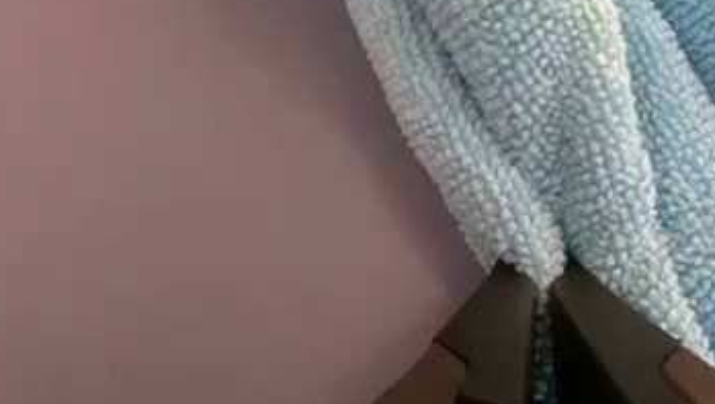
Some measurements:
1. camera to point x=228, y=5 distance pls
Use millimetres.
109 millimetres
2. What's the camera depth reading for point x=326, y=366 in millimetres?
95 millimetres
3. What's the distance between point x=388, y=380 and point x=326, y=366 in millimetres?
9 millimetres
